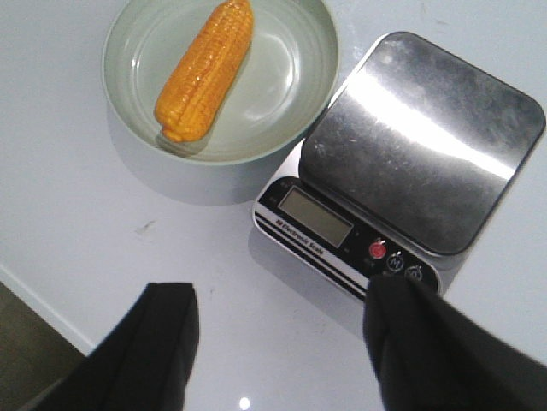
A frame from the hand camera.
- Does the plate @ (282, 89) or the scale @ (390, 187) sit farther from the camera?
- The plate.
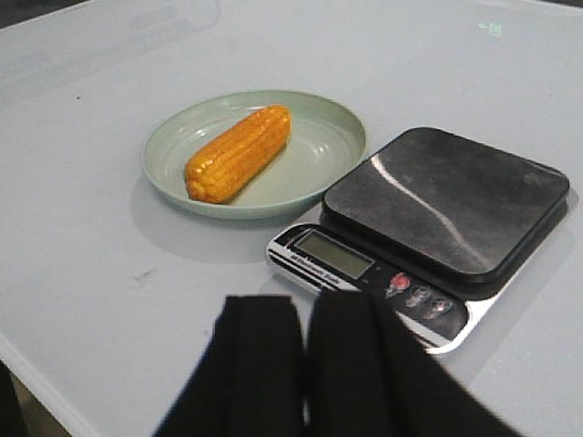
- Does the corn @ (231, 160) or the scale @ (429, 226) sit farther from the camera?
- The corn.
